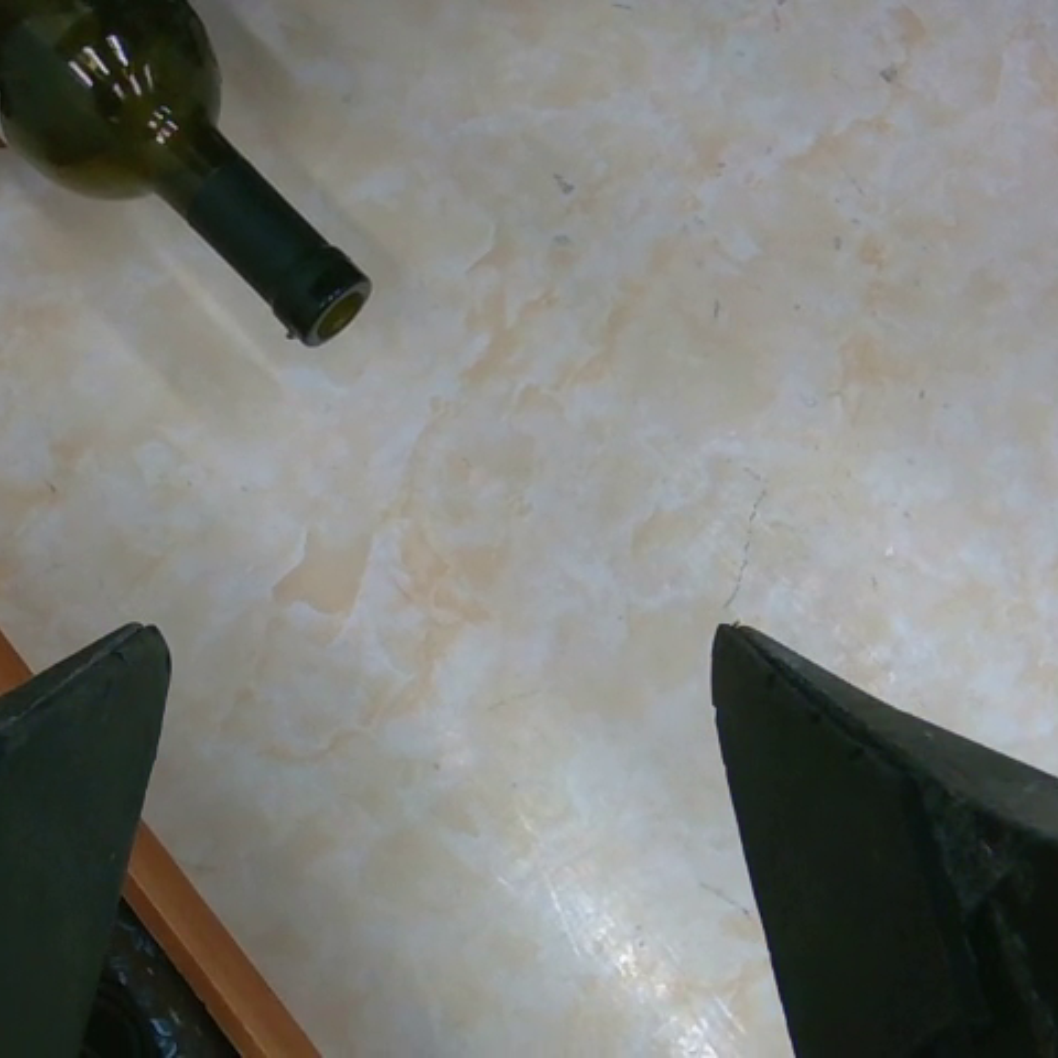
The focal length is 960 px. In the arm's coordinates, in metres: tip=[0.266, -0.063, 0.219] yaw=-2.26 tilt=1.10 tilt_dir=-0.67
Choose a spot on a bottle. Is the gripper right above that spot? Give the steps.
Bottle: at (84, 76)
Where the gripper would land: (451, 709)
Error right in the image ~ -0.108 m
Error up in the image ~ 0.183 m
Image right, in the arm's axes = (cos(yaw), sin(yaw)) = (cos(-2.26), sin(-2.26)) = (-0.636, -0.772)
Image up, in the arm's axes = (-sin(yaw), cos(yaw)) = (0.772, -0.636)
Move = error right * image right + error up * image up = -0.108 * (-0.636, -0.772) + 0.183 * (0.772, -0.636) = (0.210, -0.033) m
Target = tip + move = (0.266, -0.063) + (0.210, -0.033) = (0.476, -0.096) m
Length of the move = sqrt(0.210**2 + (-0.033)**2) = 0.213 m
Lined up (within 0.02 m)? 0.213 >= 0.02, so no
